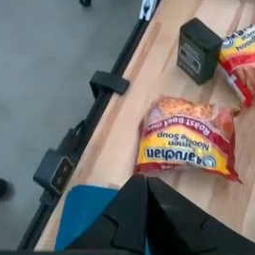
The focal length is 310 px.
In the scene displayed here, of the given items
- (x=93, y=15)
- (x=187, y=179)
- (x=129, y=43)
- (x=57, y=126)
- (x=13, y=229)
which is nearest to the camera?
(x=187, y=179)

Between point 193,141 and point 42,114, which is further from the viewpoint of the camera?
point 42,114

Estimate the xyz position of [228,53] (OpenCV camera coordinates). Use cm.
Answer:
(14.1, -10.4, 44.0)

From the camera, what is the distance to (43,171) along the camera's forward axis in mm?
382

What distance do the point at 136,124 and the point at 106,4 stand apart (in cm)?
145.2

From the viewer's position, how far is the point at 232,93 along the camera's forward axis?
47.0 centimetres

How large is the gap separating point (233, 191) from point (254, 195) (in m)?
0.026

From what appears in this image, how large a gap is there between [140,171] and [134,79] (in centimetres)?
16.4

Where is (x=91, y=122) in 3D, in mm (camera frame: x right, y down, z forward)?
(-56, -7, 471)

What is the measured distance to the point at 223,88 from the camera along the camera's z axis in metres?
0.475

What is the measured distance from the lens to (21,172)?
1335mm

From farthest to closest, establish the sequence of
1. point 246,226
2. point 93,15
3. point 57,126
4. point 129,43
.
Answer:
point 93,15 → point 57,126 → point 129,43 → point 246,226

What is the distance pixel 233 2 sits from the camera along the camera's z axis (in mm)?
552

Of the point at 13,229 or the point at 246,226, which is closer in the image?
the point at 246,226

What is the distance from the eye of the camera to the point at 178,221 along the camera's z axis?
70 millimetres

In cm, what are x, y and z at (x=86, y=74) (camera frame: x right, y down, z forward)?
(-20.4, -26.4, 153.3)

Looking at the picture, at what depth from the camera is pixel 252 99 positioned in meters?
0.435

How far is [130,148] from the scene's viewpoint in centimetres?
44.4

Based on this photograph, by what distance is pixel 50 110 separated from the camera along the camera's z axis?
4.788 feet

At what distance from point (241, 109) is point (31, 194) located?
3.465ft

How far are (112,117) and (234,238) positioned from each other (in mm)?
412

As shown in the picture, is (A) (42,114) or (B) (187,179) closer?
(B) (187,179)

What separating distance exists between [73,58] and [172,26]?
1.117 m
